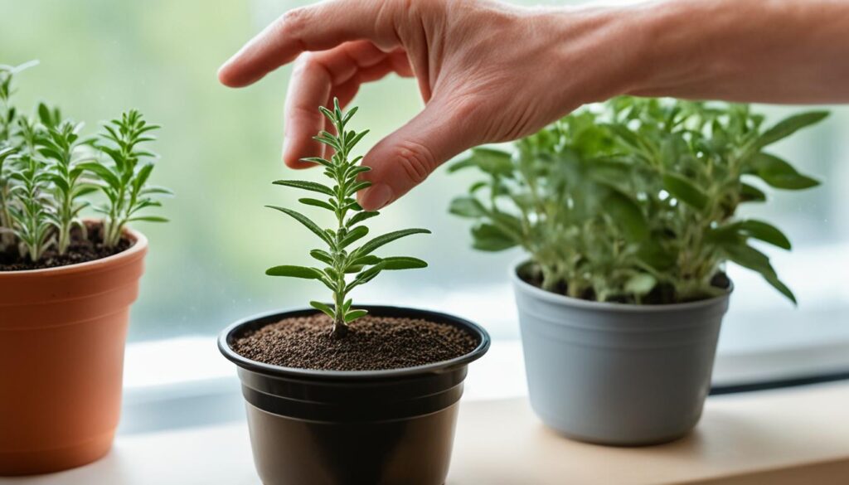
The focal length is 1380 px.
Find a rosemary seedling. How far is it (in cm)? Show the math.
Location: (346, 227)
Edge pixels: (333, 99), (347, 331)
Apparent size = √((347 − 333)² + (331 − 99)²) = 232 px
True size ≈ 9.6 cm
Depth = focal length × true size / apparent size = 1380 × 9.6 / 232 = 57.1 cm
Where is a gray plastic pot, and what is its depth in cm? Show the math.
Location: (616, 365)
Edge pixels: (525, 351), (710, 378)
Apparent size = √((710 − 525)² + (378 − 351)²) = 187 px
True size ≈ 9.0 cm
Depth = focal length × true size / apparent size = 1380 × 9.0 / 187 = 66.4 cm
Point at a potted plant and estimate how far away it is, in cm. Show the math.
Location: (628, 253)
Edge pixels: (574, 437), (674, 103)
Apparent size = √((674 − 574)² + (437 − 103)²) = 349 px
True size ≈ 16.9 cm
Depth = focal length × true size / apparent size = 1380 × 16.9 / 349 = 66.8 cm
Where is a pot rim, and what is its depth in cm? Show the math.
Location: (353, 374)
Edge pixels: (220, 351), (488, 348)
Apparent size = √((488 − 220)² + (351 − 348)²) = 268 px
True size ≈ 10.7 cm
Depth = focal length × true size / apparent size = 1380 × 10.7 / 268 = 55.1 cm
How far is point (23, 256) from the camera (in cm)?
61.8
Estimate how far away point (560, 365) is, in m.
0.667
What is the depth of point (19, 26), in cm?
66.3
